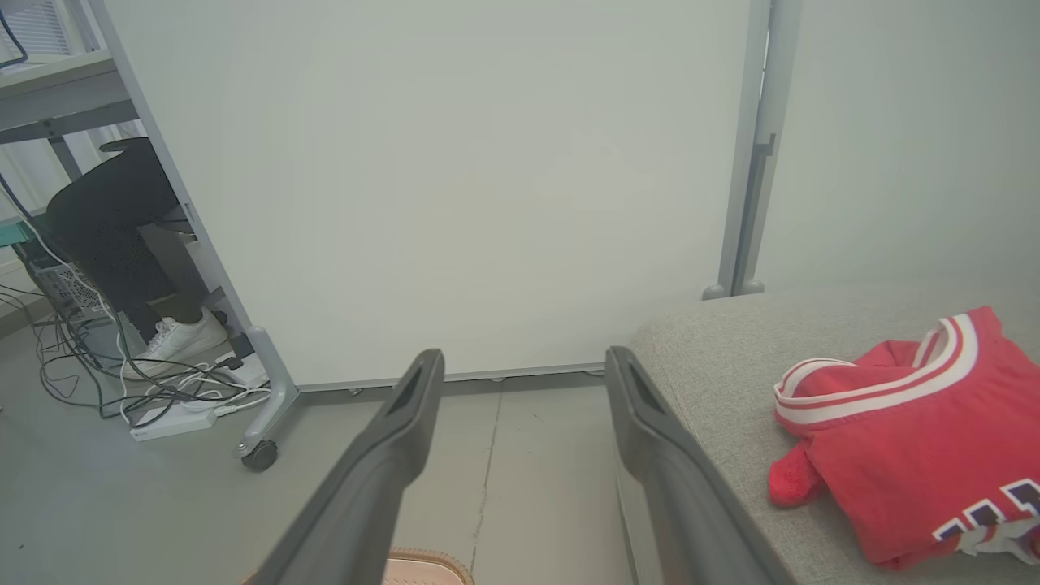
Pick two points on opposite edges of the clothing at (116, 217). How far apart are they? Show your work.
Actual size ≈ 38.4 cm
Edge pixels: (90, 170), (161, 296)
Size in pixels = √((161 − 90)² + (296 − 170)²) = 145 px
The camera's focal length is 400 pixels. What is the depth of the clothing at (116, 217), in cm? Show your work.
Distance = focal length × actual size / size in pixels = 400 × 38.4 / 145 = 105.9 cm
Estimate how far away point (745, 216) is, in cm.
71.7
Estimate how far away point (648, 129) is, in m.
0.644
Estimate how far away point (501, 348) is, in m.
0.868
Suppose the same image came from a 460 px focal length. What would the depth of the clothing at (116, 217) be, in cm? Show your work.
Distance = focal length × actual size / size in pixels = 460 × 38.4 / 145 = 121.8 cm
